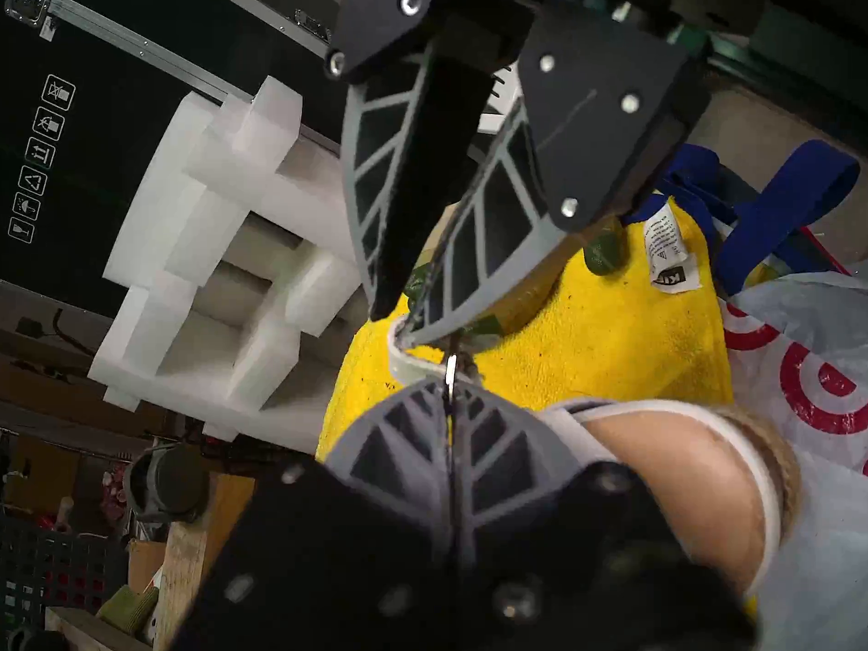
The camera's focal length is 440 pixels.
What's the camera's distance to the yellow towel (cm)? 21.9
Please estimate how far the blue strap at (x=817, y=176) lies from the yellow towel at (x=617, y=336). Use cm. 12.3
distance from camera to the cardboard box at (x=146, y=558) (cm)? 51.6
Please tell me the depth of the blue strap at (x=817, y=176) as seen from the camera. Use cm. 19.1
